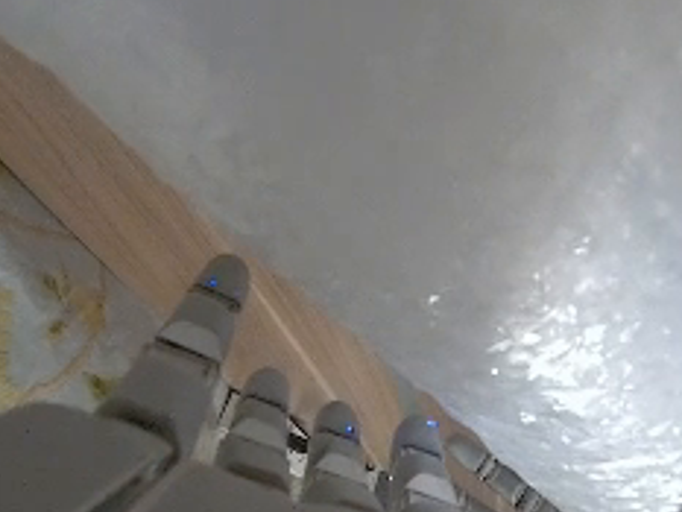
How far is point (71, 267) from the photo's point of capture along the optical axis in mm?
535

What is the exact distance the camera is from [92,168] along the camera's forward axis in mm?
439

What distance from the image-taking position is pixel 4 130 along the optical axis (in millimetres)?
444

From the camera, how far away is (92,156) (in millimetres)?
425

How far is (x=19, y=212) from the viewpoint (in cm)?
49.4
